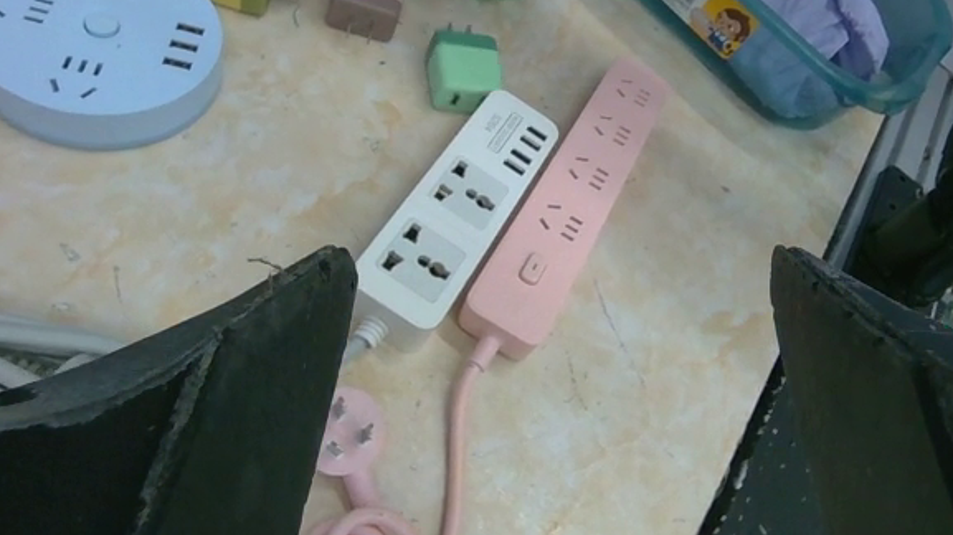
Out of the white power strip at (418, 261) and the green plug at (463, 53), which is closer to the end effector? white power strip
